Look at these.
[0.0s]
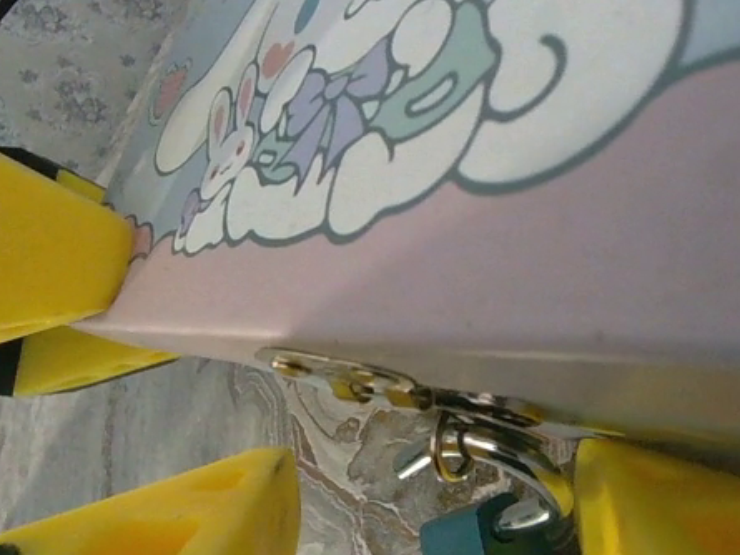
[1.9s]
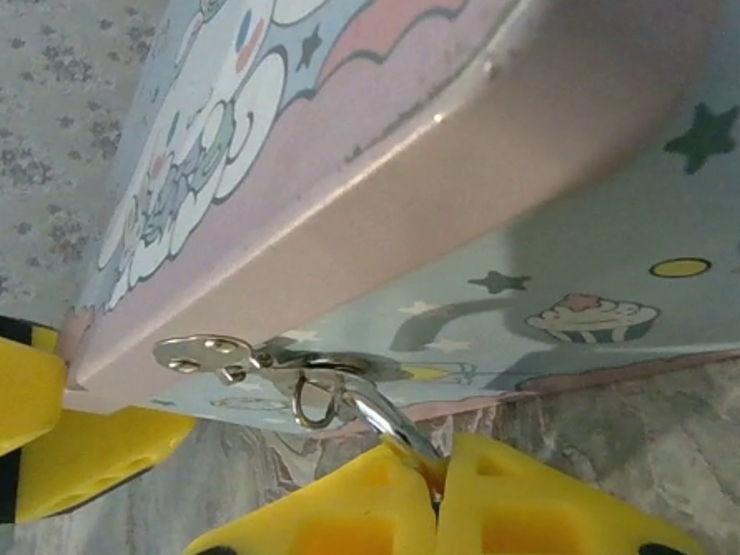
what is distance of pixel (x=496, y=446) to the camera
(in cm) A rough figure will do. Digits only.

9

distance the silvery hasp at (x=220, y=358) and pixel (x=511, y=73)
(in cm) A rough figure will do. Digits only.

7

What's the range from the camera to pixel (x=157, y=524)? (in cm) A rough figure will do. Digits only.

30

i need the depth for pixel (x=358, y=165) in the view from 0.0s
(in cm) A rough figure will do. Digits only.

6

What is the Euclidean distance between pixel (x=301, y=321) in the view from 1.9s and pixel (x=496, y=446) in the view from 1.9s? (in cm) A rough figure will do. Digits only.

3

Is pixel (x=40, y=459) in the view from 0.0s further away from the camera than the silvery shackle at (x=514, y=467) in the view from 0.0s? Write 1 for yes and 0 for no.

1

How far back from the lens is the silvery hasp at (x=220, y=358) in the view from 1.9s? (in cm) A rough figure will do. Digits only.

11

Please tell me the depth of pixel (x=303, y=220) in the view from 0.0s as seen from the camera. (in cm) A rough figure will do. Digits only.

7

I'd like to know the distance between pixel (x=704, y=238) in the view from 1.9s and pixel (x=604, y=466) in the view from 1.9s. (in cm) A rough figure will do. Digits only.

6

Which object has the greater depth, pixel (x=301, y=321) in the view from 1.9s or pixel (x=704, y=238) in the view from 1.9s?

pixel (x=301, y=321) in the view from 1.9s

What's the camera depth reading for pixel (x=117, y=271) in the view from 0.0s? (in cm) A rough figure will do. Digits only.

10

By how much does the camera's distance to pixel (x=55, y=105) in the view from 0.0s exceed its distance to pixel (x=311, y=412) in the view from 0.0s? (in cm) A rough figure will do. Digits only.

43

